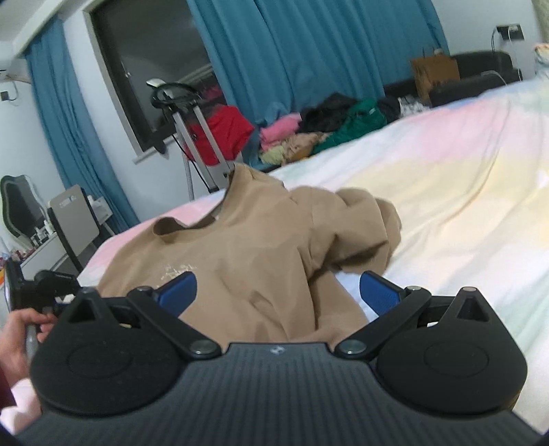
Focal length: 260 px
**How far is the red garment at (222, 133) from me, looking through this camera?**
~122.0 centimetres

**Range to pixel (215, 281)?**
~28.0 centimetres

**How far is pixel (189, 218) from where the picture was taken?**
~54.8 centimetres

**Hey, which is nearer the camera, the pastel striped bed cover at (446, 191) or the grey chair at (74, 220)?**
the pastel striped bed cover

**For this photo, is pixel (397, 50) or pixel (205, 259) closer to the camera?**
pixel (205, 259)

